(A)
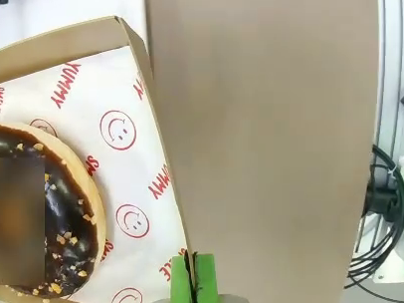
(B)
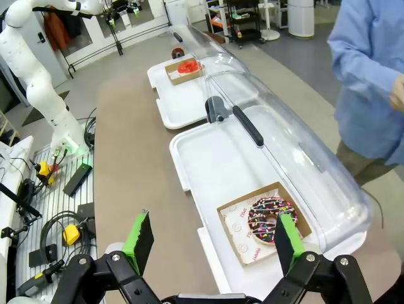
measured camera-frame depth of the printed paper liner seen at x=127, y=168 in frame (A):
160 mm
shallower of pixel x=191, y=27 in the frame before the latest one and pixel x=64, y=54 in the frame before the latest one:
pixel x=64, y=54 in the frame before the latest one
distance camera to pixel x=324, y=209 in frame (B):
245 mm
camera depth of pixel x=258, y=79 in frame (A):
381 mm
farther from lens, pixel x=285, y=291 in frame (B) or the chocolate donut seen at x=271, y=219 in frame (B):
the chocolate donut seen at x=271, y=219 in frame (B)
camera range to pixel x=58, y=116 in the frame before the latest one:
157 mm
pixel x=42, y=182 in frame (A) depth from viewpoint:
142 mm
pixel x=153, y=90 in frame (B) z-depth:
845 mm
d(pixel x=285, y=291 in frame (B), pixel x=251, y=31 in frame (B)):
3386 mm
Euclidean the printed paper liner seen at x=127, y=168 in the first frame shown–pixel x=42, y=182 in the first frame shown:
39 mm
